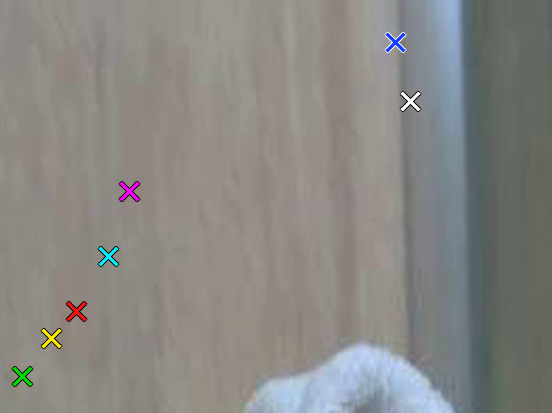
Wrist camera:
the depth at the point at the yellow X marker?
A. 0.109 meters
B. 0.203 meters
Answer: B. 0.203 meters
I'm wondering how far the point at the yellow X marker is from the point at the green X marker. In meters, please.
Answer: 0.013 meters
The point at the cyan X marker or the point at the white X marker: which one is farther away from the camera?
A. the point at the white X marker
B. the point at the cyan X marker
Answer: A. the point at the white X marker
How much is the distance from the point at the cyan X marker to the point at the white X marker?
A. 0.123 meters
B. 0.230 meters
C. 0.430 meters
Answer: B. 0.230 meters
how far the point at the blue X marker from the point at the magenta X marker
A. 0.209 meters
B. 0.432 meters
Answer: A. 0.209 meters
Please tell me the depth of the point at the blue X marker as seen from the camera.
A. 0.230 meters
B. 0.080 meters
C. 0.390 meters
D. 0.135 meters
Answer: C. 0.390 meters
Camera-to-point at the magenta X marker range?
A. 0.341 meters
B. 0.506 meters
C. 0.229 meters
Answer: C. 0.229 meters
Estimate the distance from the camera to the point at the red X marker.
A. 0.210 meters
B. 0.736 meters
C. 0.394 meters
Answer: A. 0.210 meters
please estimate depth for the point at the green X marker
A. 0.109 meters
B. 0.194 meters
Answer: B. 0.194 meters
